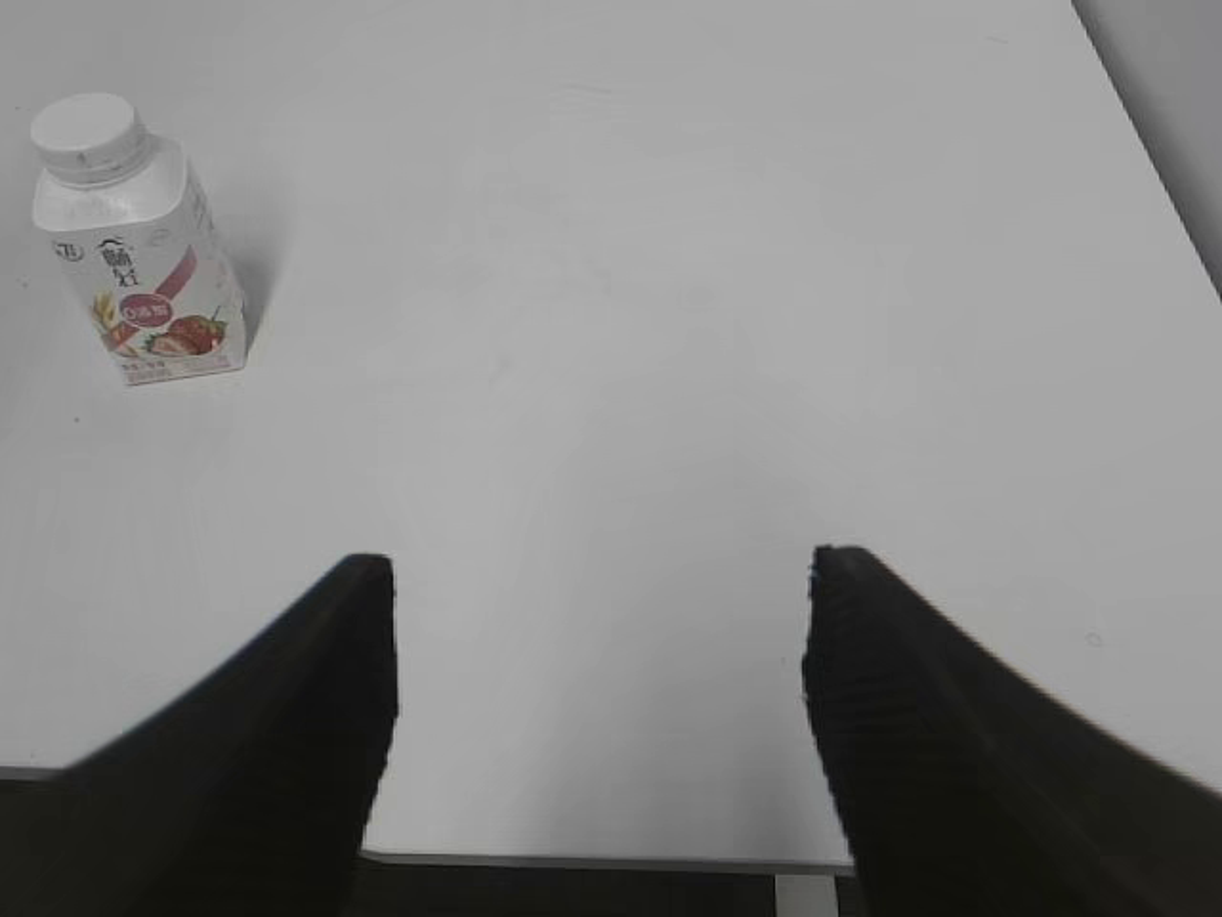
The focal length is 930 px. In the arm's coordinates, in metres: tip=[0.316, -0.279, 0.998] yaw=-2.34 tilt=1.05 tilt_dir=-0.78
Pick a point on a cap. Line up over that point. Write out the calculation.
Cap: pixel (86, 128)
Spot straight below the gripper: below the picture
Offset right in the picture ≈ -0.183 m
Offset up in the picture ≈ 0.244 m
Picture right, in the arm's axes = (cos(yaw), sin(yaw)) = (cos(-2.34), sin(-2.34)) = (-0.696, -0.718)
Picture up, in the arm's axes = (-sin(yaw), cos(yaw)) = (0.718, -0.696)
Move = offset right · picture right + offset up · picture up = -0.183 · (-0.696, -0.718) + 0.244 · (0.718, -0.696) = (0.303, -0.038) m
Target = tip + move = (0.316, -0.279) + (0.303, -0.038) = (0.619, -0.317) m
Distance to move = √(0.303² + (-0.038)²) = 0.305 m
Already lined up (within 0.02 m)? 0.305 ≥ 0.02, so no
